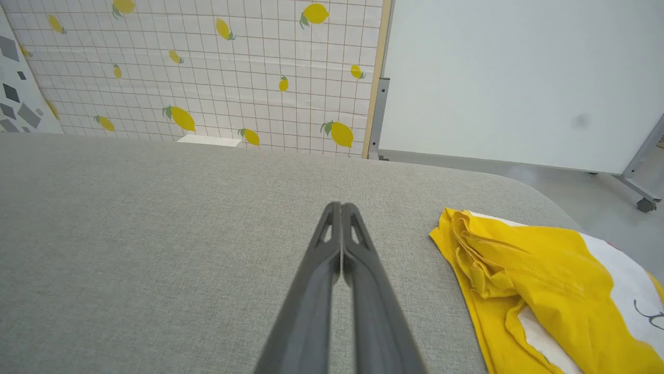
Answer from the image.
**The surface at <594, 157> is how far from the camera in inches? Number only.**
41.5

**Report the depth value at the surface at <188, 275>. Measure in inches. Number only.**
8.4

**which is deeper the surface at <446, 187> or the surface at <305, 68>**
surface at <305, 68>

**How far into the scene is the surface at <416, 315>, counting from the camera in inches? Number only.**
8.0

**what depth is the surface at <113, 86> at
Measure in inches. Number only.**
34.3

